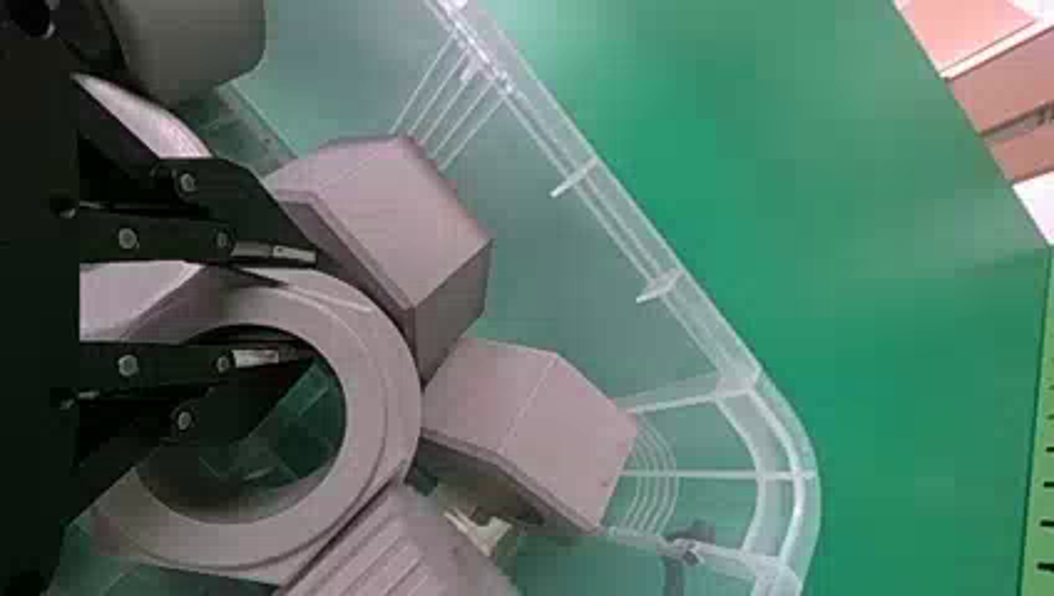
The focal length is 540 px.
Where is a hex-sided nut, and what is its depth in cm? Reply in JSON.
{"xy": [364, 192], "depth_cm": 18.6}
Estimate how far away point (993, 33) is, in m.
2.034
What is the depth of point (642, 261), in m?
0.184
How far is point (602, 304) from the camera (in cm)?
20.8
